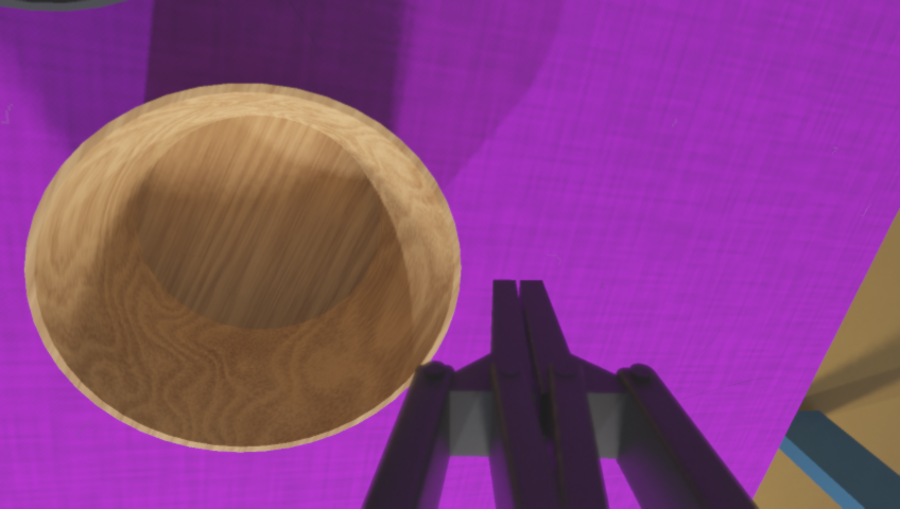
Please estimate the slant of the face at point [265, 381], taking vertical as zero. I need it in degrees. 19
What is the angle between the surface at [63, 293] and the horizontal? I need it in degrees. 71
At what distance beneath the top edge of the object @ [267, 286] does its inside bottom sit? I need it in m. 0.048
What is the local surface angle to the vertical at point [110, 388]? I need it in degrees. 18
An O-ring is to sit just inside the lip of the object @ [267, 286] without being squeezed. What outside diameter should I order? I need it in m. 0.117
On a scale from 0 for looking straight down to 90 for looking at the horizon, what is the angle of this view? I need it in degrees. 30
